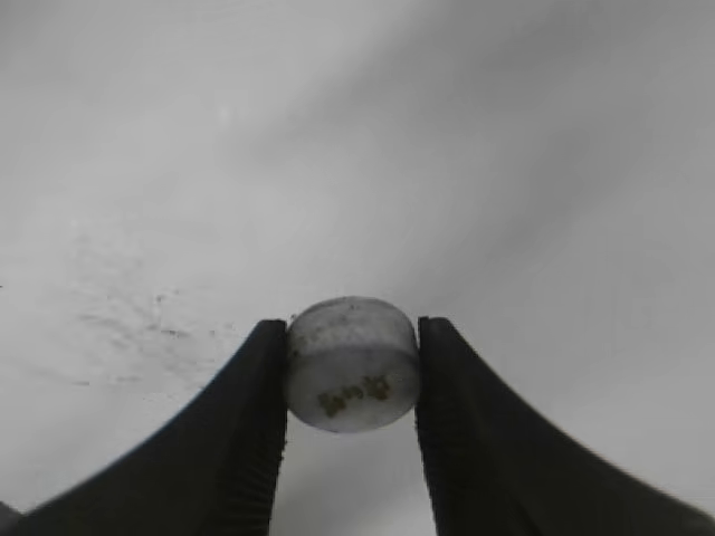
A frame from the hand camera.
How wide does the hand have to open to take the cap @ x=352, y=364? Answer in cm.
2.6

